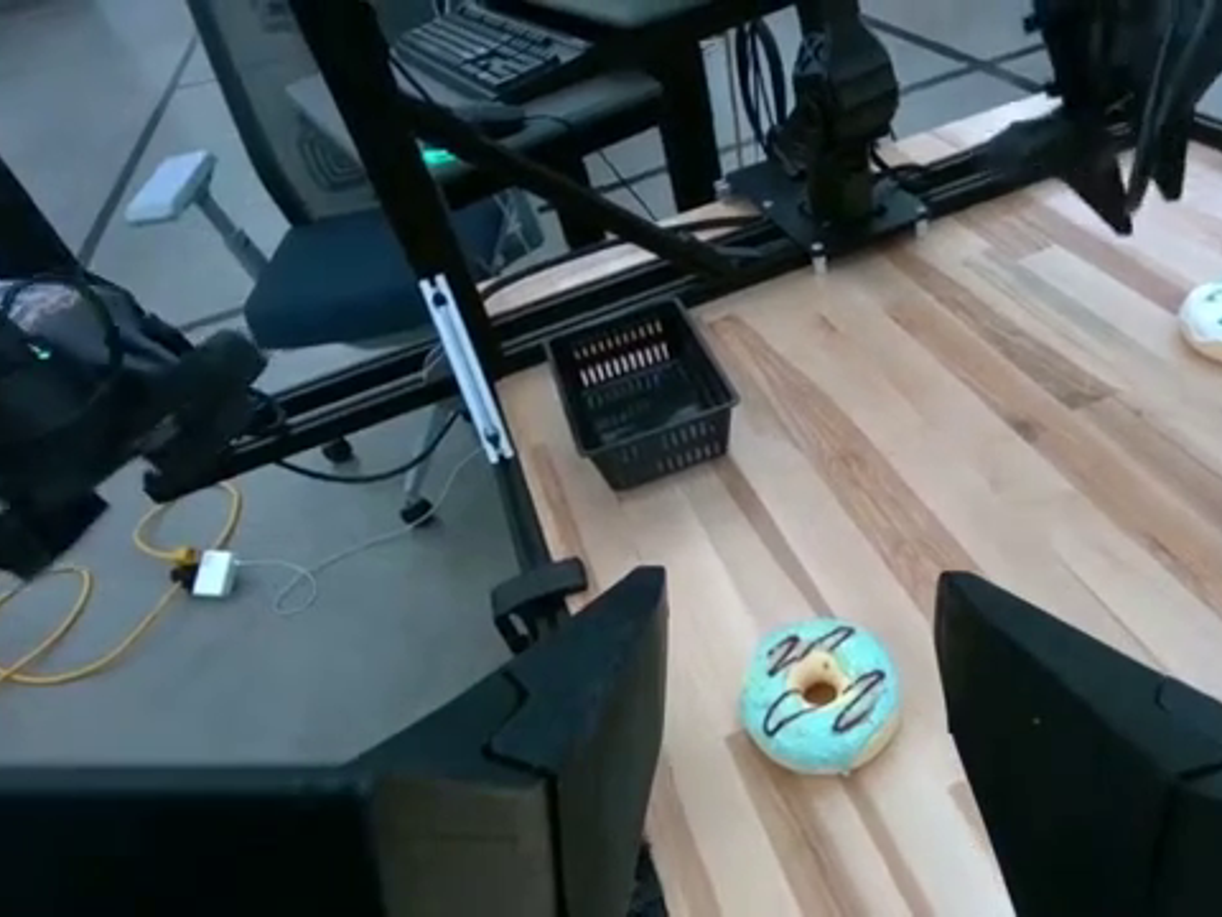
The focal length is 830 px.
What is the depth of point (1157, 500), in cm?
50.4
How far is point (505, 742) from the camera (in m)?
0.061
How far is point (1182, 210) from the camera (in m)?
0.739
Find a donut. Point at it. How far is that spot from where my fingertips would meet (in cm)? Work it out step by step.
Where the fingertips would meet: at (808, 604), depth ≈ 10.9 cm
Donut: at (823, 686), depth ≈ 42.7 cm
Forward = object depth - fingertip depth = 42.7 - 10.9 = 31.8 cm
Right of the fingertips ≈ 3.9 cm
Down from the fingertips ≈ 9.6 cm
Total distance = sqrt(forward^2 + right^2 + down^2) = sqrt(31.8^2 + 3.9^2 + 9.6^2) = 33.4 cm
